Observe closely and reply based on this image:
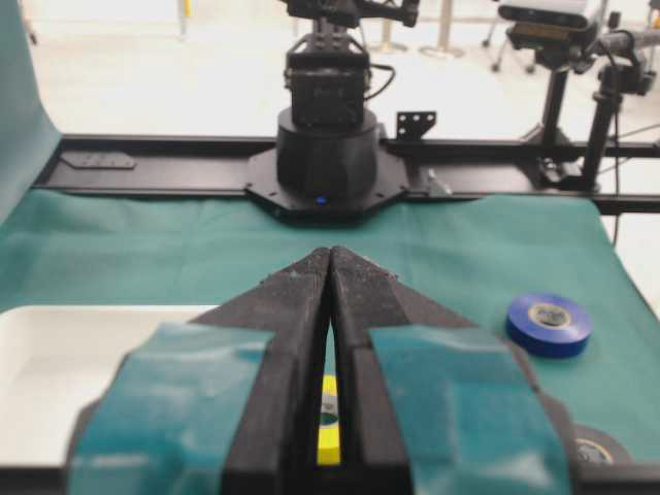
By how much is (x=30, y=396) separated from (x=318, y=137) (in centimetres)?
69.0

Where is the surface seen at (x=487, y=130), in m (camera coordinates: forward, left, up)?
(2.731, -0.681, 0.469)

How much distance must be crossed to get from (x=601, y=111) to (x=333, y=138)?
354mm

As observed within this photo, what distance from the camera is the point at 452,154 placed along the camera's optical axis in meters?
0.963

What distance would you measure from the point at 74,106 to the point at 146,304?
3.186m

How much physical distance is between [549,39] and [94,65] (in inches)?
136.73

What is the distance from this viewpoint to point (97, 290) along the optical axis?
2.175ft

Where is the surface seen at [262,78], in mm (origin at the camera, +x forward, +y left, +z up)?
(3451, 308, 861)

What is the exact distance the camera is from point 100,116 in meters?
2.940

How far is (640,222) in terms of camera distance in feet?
2.688

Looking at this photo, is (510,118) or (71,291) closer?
(71,291)

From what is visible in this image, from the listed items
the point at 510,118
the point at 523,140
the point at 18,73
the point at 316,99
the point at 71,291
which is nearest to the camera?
the point at 71,291

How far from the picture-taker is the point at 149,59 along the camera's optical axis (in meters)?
3.756

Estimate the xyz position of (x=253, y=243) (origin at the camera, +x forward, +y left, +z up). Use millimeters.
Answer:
(746, 77, 1)

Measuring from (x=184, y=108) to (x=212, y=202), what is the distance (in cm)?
234.6

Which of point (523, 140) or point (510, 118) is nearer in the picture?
point (523, 140)

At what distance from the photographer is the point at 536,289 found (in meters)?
0.127

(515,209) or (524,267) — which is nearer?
(524,267)

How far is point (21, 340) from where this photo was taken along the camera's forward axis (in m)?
0.104

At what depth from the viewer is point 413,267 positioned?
712 mm

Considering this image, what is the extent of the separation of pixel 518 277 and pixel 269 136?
867mm

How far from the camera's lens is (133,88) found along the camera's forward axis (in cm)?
330.1

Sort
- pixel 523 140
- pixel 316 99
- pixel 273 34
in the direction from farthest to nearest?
pixel 273 34 > pixel 523 140 > pixel 316 99
